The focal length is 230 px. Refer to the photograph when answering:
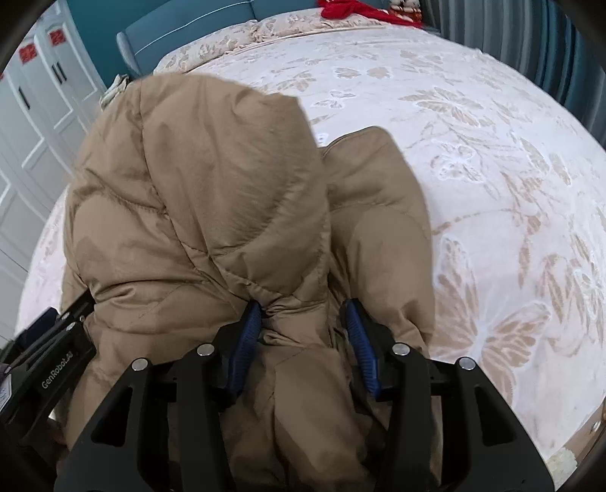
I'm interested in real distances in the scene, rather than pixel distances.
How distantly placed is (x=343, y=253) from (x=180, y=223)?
0.082 meters

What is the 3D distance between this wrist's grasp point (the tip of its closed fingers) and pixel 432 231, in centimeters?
10.5

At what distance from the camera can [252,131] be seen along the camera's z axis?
0.086 metres

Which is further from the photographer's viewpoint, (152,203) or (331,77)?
(331,77)

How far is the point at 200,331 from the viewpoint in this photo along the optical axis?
10.0 centimetres

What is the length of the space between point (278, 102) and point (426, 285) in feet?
0.357

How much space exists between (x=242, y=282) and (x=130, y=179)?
8.1cm

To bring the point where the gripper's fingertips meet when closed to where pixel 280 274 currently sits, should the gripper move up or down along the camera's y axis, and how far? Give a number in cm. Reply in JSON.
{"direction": "up", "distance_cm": 2.3}

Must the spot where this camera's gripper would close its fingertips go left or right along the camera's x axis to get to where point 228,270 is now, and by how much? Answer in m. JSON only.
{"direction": "left", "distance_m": 0.035}

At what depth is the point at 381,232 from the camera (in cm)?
11.1

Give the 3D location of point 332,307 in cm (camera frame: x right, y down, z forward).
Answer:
(1.5, 3.3, 11.9)

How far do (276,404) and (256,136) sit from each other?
0.113 m

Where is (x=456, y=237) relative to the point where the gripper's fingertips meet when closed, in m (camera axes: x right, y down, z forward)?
(0.109, -0.042, 0.013)

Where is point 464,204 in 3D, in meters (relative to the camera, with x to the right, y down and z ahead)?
(0.131, -0.033, 0.154)

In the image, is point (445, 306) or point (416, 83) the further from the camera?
point (416, 83)

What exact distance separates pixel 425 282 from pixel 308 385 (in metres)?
0.074

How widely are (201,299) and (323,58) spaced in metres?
0.618

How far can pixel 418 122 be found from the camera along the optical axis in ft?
0.739

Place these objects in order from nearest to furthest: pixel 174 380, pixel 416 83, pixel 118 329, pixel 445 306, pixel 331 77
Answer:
pixel 174 380
pixel 118 329
pixel 445 306
pixel 416 83
pixel 331 77

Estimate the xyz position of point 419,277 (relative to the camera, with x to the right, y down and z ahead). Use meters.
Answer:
(0.056, 0.016, 0.102)

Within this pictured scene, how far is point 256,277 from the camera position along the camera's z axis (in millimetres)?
104

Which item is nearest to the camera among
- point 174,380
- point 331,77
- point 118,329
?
point 174,380

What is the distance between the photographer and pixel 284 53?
0.574 metres

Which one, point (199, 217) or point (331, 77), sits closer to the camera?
point (199, 217)

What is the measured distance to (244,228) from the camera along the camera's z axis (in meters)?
0.096

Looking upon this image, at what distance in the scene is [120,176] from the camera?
0.090 meters

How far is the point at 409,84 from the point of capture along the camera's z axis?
296 millimetres
